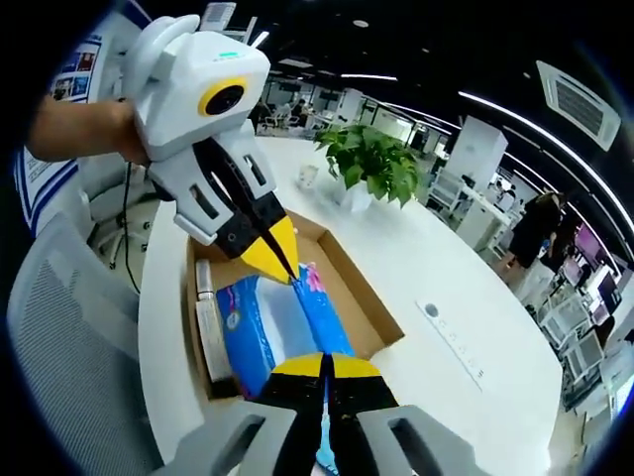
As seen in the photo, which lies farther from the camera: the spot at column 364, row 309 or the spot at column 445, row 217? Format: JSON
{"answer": "spot at column 445, row 217"}
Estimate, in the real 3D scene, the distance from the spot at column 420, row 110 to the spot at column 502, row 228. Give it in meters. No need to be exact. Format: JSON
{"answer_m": 4.2}
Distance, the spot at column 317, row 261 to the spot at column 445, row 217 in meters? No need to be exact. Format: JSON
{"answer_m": 3.2}
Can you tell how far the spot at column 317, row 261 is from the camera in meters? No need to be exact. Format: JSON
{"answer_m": 0.4}
